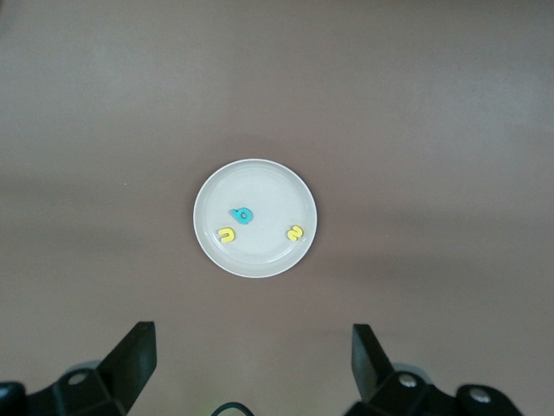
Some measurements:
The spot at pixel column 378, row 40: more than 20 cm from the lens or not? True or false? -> True
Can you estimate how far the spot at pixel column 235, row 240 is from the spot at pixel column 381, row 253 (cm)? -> 25 cm
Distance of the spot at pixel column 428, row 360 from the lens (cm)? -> 62 cm
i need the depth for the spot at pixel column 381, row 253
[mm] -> 574 mm
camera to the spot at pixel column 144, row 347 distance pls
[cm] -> 14 cm
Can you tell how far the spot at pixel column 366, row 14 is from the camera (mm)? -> 492 mm
